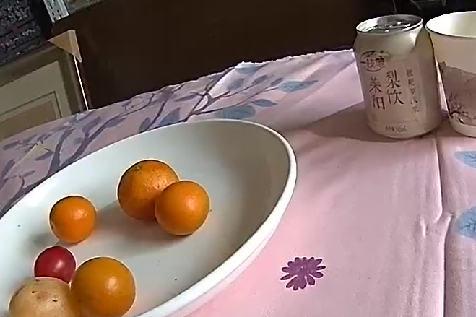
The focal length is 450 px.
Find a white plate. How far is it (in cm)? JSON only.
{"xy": [244, 164], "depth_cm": 34.2}
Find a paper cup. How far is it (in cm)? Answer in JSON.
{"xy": [472, 43], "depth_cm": 24.5}
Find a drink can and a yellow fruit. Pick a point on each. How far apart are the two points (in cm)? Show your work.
Drink can: pixel (392, 46), depth ≈ 28.8 cm
Yellow fruit: pixel (147, 177), depth ≈ 31.1 cm
Offset across the image ≈ 19.9 cm
Depth offset = 31.1 - 28.8 = 2.3 cm
Total distance = √(offset across the image² + depth offset²) = √(19.9² + 2.3²) = 20.0 cm
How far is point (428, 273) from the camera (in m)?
0.214
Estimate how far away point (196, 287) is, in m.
0.210
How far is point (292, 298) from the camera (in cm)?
23.5
